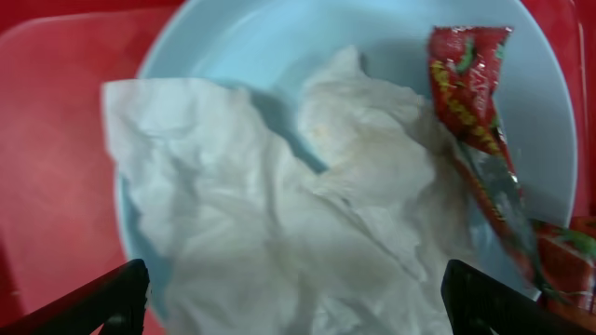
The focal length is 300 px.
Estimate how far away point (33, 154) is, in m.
0.111
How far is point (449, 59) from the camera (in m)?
0.113
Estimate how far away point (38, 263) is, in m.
0.115
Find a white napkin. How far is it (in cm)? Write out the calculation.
Location: (307, 252)
Endpoints: (140, 228), (458, 182)
Apparent size = √((458 − 140)² + (228 − 182)²) = 321 px
Actual size ≈ 13.4 cm
Distance from the camera = focal length × actual size / apparent size = 300 × 13.4 / 321 = 12.5 cm
